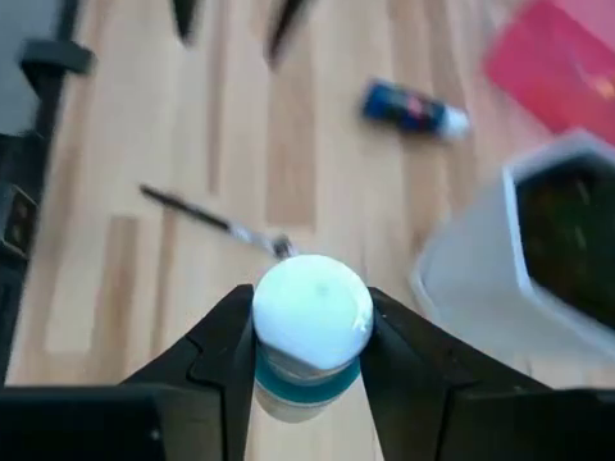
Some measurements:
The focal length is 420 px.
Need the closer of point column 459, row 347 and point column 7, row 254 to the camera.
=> Point column 459, row 347
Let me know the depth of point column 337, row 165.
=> 0.402 m
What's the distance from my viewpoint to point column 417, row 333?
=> 0.078 m
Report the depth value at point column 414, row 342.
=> 0.074 m
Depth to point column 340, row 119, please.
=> 0.420 m
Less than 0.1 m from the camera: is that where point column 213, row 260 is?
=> No
